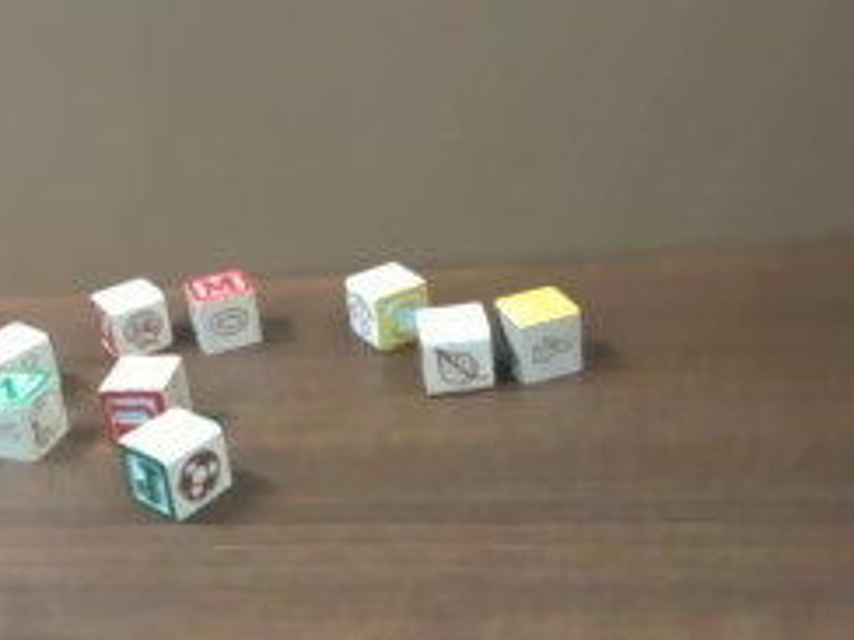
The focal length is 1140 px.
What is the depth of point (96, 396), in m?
0.55
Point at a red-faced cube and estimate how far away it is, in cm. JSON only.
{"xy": [141, 386], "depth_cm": 48.9}
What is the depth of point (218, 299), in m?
0.57
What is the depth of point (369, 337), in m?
0.56
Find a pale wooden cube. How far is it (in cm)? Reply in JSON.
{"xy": [173, 449], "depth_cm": 44.2}
